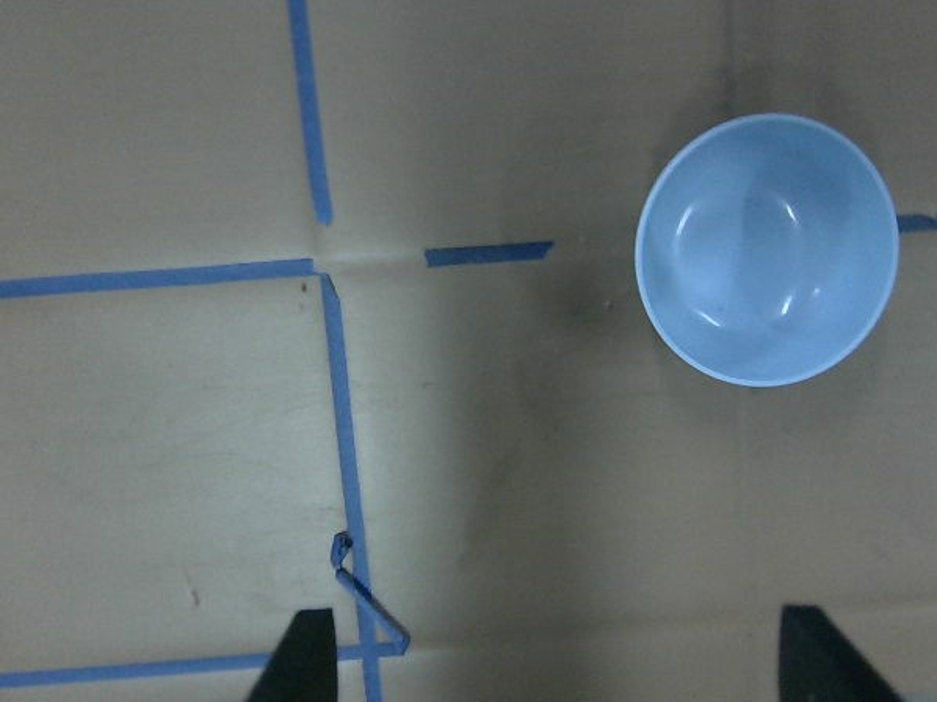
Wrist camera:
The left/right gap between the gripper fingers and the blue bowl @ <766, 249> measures 13.2 cm to the right.
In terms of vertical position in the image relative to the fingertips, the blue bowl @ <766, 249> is further up.
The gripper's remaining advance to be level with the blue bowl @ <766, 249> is 26.0 cm.
